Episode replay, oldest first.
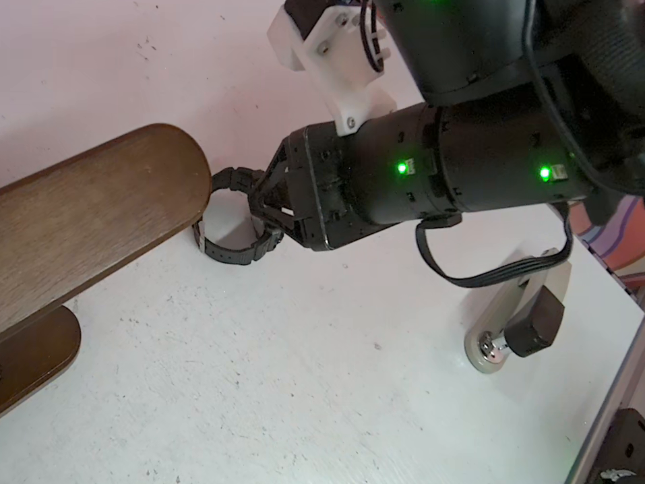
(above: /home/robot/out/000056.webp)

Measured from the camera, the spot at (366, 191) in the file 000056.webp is twenty-seven centimetres away.
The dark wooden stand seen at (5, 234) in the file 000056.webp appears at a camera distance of fourteen centimetres.
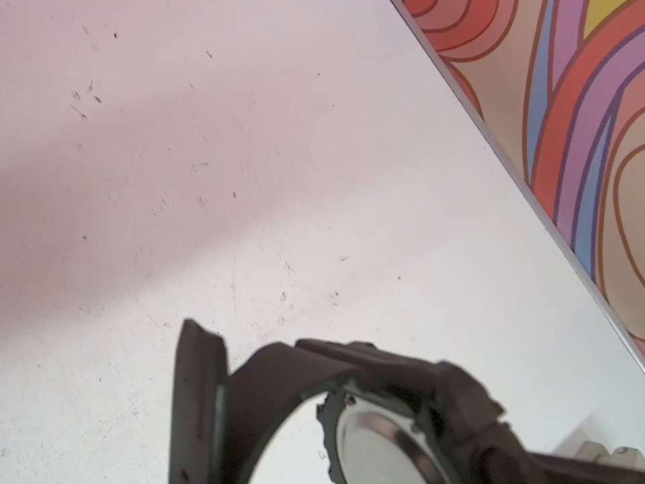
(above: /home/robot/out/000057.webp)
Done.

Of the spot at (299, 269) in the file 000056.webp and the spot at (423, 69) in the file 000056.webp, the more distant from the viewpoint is the spot at (299, 269) in the file 000056.webp.
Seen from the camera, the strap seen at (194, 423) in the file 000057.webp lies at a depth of eight centimetres.
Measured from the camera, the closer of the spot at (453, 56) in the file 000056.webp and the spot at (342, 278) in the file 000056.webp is the spot at (453, 56) in the file 000056.webp.
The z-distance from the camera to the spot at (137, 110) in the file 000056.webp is thirty-nine centimetres.
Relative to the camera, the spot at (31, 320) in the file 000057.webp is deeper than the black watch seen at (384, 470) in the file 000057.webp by twelve centimetres.
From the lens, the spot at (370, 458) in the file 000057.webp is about eleven centimetres away.
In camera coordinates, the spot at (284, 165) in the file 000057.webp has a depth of thirty-five centimetres.
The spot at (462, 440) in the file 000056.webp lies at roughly forty centimetres from the camera.
